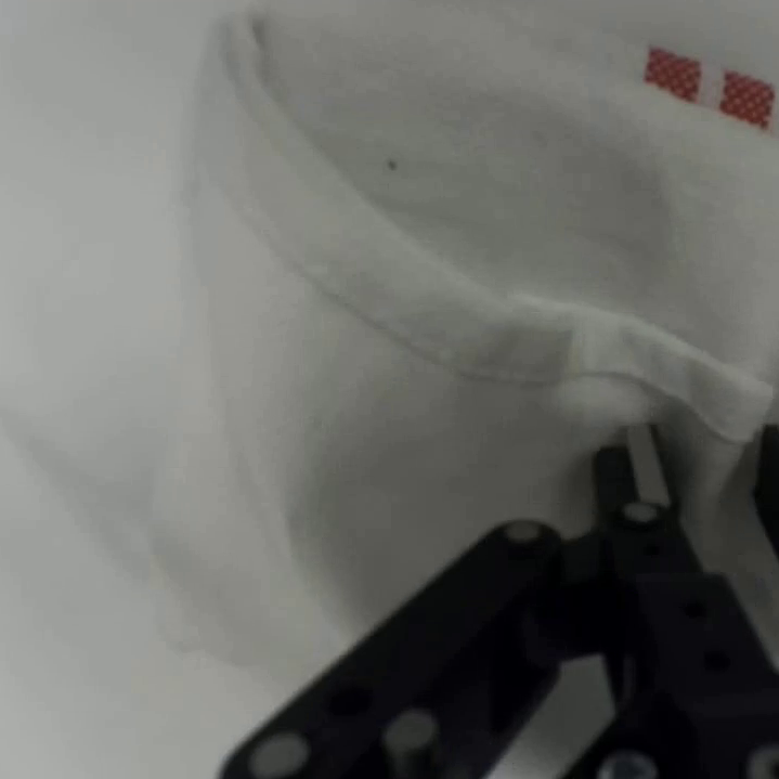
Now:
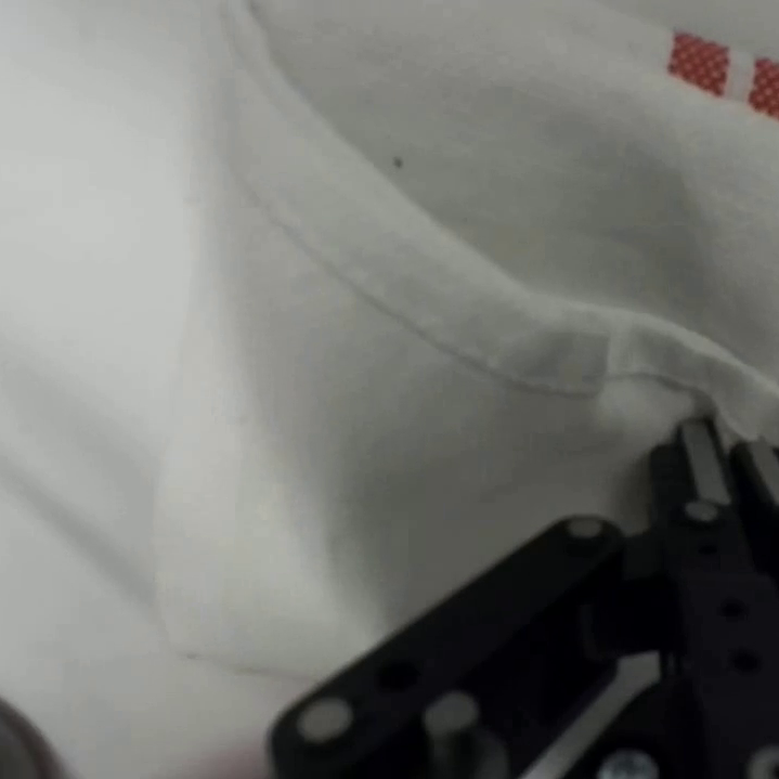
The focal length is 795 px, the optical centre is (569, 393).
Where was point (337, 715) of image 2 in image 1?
on the gripper
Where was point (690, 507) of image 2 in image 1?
on the gripper
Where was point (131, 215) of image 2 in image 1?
out of view
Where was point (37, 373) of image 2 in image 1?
out of view
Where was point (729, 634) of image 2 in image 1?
on the gripper
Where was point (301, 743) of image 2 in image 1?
on the gripper
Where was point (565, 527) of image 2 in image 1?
on the gripper
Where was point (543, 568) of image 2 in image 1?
on the gripper
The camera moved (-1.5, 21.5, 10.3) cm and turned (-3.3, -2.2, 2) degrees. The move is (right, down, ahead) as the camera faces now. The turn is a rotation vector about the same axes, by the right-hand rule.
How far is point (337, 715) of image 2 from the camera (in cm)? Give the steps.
In image 1: it moves with the camera, so can't triangulate
Depth by eye ≈ 8.4 cm
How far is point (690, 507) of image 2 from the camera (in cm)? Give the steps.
In image 1: it moves with the camera, so can't triangulate
Depth by eye ≈ 13.1 cm
